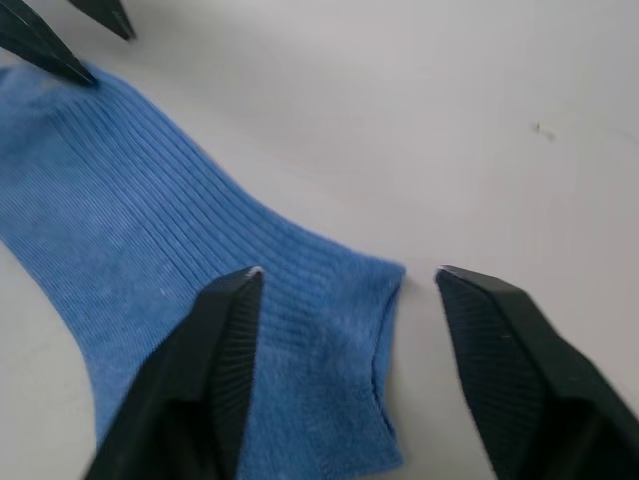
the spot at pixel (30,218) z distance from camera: 14.1 centimetres
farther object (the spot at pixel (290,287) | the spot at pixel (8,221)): the spot at pixel (8,221)
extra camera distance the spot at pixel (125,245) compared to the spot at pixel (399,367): 2.5 centimetres
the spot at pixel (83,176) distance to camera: 14.9 centimetres
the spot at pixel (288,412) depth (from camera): 10.6 centimetres
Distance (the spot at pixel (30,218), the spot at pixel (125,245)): 4.1 centimetres
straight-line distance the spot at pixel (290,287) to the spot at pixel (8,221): 10.9 centimetres
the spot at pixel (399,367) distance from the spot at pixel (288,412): 3.3 centimetres
